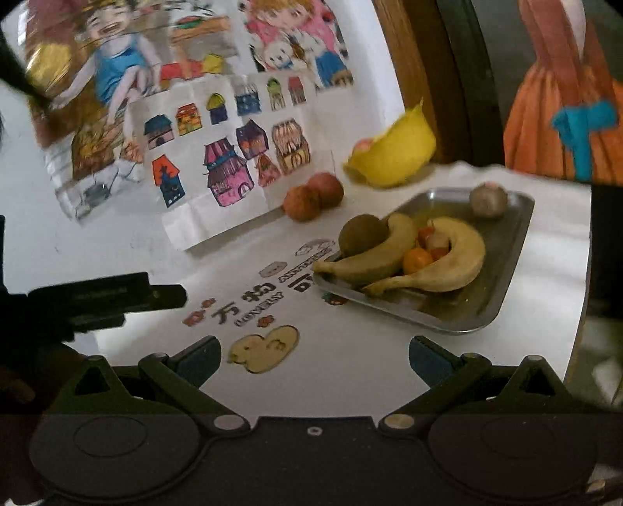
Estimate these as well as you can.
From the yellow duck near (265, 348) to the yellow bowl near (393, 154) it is 0.399 m.
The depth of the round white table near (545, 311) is 0.194 m.
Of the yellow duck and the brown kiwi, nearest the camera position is the yellow duck.
